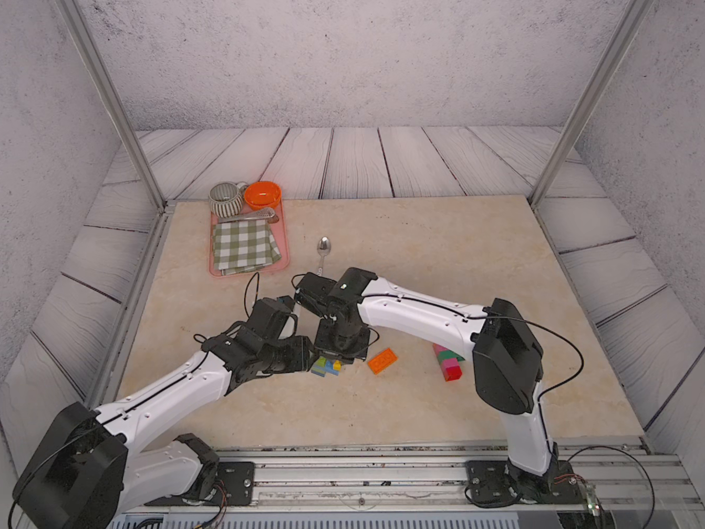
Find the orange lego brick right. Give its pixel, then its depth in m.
(382, 361), 0.903 m
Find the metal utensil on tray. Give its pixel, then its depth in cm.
(267, 215), 113.9 cm
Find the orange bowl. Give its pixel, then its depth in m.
(259, 195), 1.207 m
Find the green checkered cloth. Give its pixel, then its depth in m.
(245, 244), 1.118 m
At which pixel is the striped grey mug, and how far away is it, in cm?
(225, 201), 113.7 cm
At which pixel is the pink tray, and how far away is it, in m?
(279, 229), 1.157 m
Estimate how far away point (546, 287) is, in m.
1.044
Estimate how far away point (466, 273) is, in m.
1.062
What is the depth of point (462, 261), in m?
1.099
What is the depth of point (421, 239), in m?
1.150
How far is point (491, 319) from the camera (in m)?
0.523
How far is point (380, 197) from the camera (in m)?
1.265
